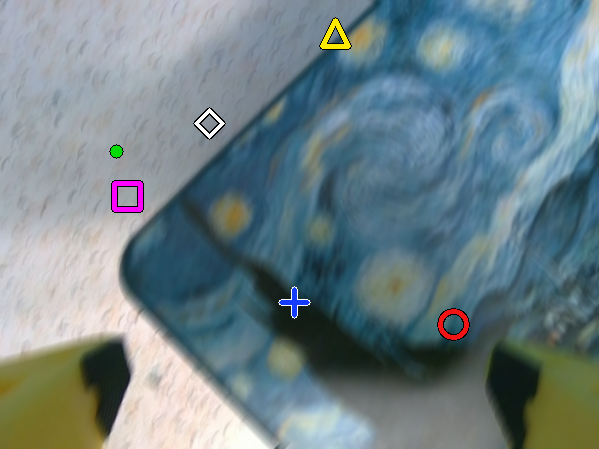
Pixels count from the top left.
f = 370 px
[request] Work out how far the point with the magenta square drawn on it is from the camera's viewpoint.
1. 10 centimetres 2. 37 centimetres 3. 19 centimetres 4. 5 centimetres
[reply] 3. 19 centimetres
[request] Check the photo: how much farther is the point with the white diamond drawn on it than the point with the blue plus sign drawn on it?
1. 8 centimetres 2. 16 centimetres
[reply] 1. 8 centimetres
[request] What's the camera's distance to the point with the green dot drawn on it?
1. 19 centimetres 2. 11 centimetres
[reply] 1. 19 centimetres
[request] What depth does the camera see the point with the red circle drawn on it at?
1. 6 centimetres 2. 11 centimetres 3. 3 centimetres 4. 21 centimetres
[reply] 2. 11 centimetres
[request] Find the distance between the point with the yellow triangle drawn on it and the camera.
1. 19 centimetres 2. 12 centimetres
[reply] 1. 19 centimetres
